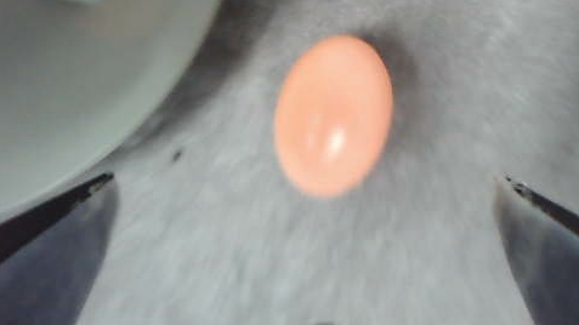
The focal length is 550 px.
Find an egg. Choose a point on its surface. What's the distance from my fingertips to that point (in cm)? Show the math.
Where the fingertips would meet: at (317, 188), depth ≈ 13.4 cm
Egg: at (334, 108), depth ≈ 19.2 cm
Forward = object depth − fingertip depth = 19.2 − 13.4 = 5.8 cm
Right of the fingertips ≈ 0.6 cm
Down from the fingertips ≈ -1.7 cm
Straight-line distance = √(forward² + right² + down²) = √(5.8² + 0.6² + (-1.7)²) = 6.1 cm
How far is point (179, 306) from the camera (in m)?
0.22
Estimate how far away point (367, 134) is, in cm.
19.3
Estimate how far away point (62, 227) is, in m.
0.10
